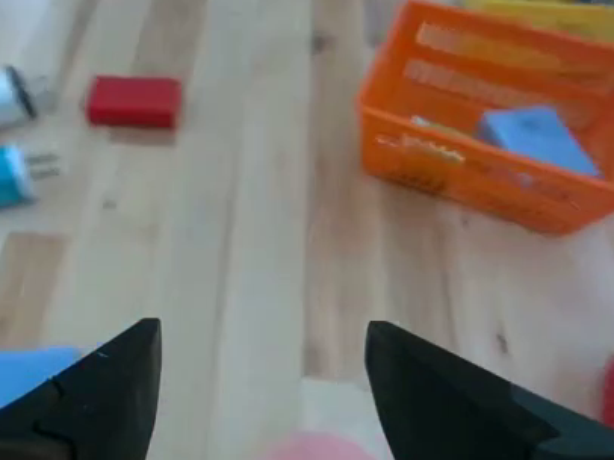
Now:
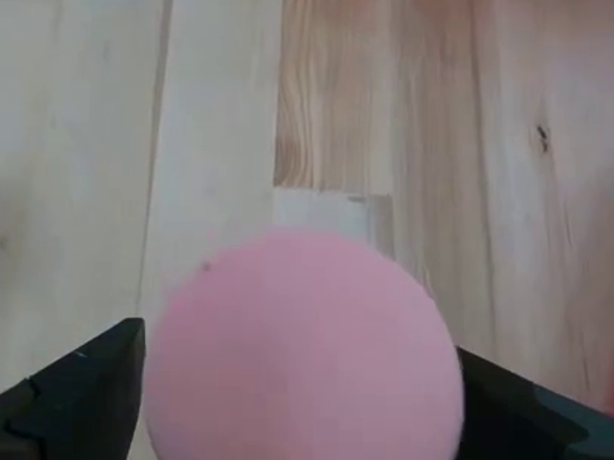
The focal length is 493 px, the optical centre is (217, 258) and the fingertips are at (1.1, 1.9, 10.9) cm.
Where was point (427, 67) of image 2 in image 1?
[411, 291]
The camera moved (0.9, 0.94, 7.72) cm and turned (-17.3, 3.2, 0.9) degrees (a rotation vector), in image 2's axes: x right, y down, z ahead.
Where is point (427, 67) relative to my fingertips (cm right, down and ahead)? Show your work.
In image 1: (411, 291)
Lens distortion: small
Without the rotation = (411, 291) rotated by (17.3, -3.2, -0.9) degrees = (384, 138)
Parallax in y = 138 - 67 = 71 px
Pixels from centre = 138 - 258 = -120 px
Depth = (focal length * move down - pixels from centre * move ahead) / parallax = (493 * 0.94 - (-120) * 7.72) / 71 = (463.42 - (-926.4)) / 71 = 1389.82 / 71 = 19.6 cm
Right of the camera = (x - centre x) * depth / focal length = (427 - 217) * 19.6 / 493 = 8.3 cm
Down from the camera = (y - centre y) * depth / focal length = (67 - 258) * 19.6 / 493 = -7.6 cm
From the fingertips = (right, down, depth) - fingertips = (8.3, -7.6, 19.6) - (1.1, 1.9, 10.9) = (7.2, -9.5, 8.7) cm
If I closed now, would that point be between the fingertips? no
